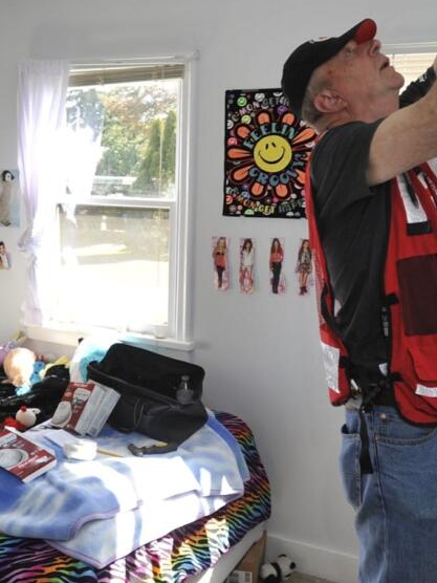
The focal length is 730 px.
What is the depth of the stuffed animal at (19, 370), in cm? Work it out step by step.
Endpoints: (18, 346), (18, 388)
Physical span ≈ 19.4 cm
Span in pixels = 388 - 346 = 42 px
Depth = focal length × physical span / span in pixels = 730 × 19.4 / 42 = 337.2 cm
